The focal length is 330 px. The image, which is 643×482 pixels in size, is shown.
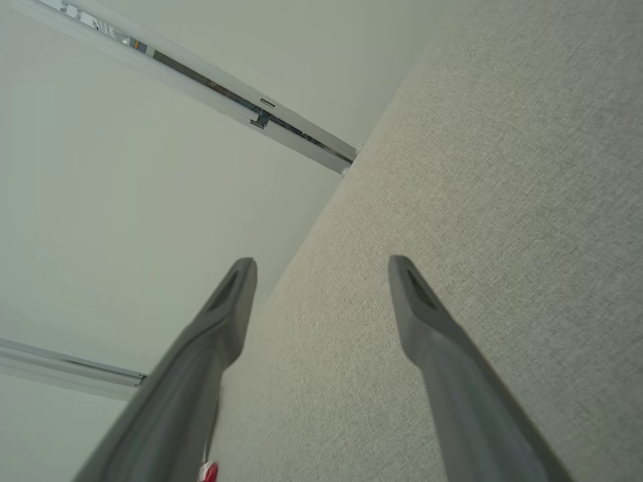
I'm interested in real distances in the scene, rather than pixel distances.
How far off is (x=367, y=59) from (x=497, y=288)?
690 millimetres

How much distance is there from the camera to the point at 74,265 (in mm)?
887

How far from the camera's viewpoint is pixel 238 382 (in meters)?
0.53

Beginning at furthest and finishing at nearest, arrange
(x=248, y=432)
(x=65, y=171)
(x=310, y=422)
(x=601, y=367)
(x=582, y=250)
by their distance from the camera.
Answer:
(x=65, y=171)
(x=248, y=432)
(x=310, y=422)
(x=582, y=250)
(x=601, y=367)

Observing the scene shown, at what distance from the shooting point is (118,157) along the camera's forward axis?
0.76 meters

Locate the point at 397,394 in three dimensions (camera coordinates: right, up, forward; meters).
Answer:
(0.053, -0.107, 0.231)

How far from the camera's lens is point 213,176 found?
0.83 metres

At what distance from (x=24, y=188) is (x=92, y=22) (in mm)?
433

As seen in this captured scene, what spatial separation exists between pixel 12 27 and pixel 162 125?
12.67 inches

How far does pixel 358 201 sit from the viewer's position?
1.294 ft

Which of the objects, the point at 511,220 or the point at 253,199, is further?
the point at 253,199

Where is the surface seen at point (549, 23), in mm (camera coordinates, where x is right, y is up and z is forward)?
(165, 158, 237)

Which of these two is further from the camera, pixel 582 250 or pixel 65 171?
pixel 65 171

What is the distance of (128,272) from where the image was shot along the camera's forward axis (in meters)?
0.92

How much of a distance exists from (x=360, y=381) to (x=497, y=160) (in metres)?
0.20

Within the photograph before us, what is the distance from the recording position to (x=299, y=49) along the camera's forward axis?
0.71m

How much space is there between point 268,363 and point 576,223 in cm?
37.8

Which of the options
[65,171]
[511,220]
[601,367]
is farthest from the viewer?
[65,171]

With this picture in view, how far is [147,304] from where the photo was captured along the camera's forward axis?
993 mm

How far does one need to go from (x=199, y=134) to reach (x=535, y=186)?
74.2 cm

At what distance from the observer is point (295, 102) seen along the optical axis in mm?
765

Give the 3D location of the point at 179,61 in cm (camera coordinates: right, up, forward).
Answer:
(-30.0, 38.1, 68.2)
